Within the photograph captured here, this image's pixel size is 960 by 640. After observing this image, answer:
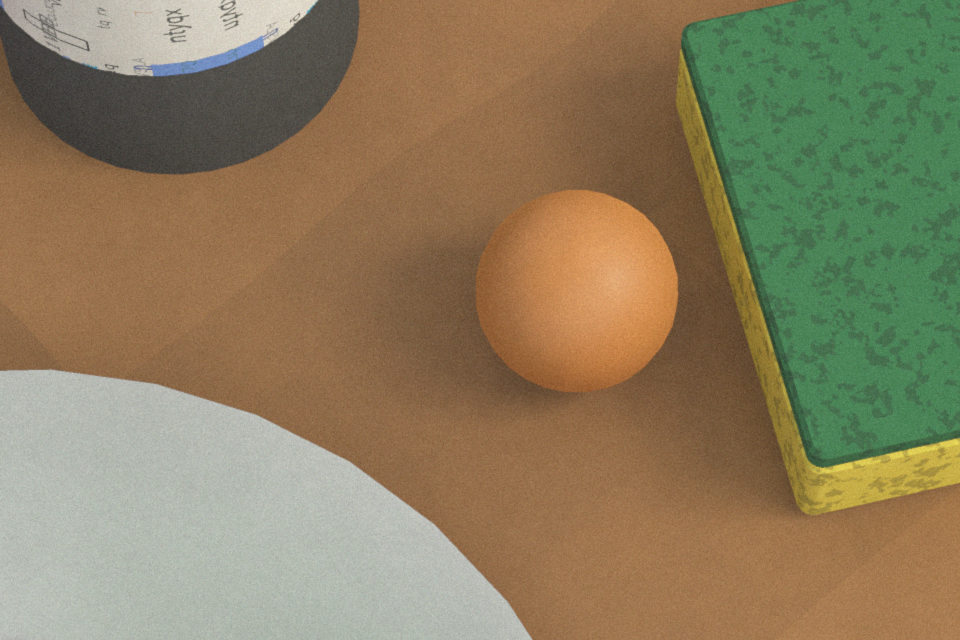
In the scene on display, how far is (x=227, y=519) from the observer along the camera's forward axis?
62.2cm

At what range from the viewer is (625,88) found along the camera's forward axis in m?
0.678

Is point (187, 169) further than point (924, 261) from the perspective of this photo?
Yes

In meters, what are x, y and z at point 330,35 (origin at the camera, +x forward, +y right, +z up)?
(0.659, -0.030, 0.058)

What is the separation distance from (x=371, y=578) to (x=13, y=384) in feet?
0.267

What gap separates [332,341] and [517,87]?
0.070m

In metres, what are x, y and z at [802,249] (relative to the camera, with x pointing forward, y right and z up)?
(0.627, 0.063, 0.014)

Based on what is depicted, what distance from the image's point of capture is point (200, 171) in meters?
0.670

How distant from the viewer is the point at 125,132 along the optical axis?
657 millimetres

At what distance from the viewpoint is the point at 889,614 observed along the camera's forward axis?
2.051 ft

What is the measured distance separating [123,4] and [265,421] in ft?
0.279

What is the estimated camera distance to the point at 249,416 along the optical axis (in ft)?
2.062

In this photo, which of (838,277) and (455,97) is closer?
(838,277)

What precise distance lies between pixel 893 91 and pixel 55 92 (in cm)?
16.9

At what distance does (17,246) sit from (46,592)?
0.080m

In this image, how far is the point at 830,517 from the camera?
2.082 feet

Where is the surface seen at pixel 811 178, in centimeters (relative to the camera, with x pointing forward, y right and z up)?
(63.4, 6.5, 2.8)

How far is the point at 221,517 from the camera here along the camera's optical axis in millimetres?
623

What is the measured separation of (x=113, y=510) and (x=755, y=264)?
0.437 ft

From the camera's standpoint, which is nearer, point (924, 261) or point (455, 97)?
point (924, 261)

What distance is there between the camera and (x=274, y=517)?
2.039 feet
